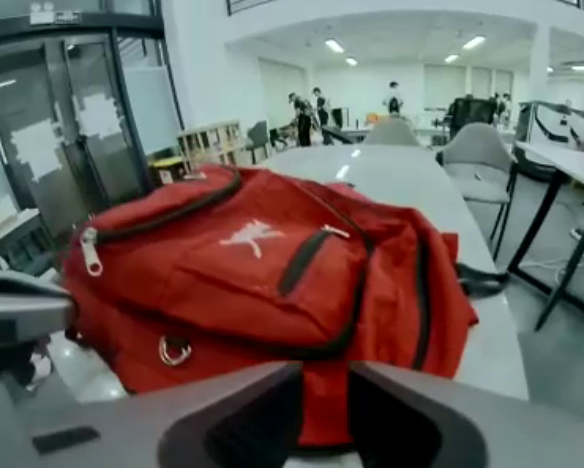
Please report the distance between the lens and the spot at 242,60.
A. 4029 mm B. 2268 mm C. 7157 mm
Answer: A
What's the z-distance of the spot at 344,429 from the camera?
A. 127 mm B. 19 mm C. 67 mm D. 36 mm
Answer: A
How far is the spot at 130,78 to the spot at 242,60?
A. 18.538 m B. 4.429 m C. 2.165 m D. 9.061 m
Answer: C
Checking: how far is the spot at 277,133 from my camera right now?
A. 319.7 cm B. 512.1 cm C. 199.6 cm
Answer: B
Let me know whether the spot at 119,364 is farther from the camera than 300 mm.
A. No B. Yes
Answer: A
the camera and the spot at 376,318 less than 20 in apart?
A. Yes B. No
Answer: A
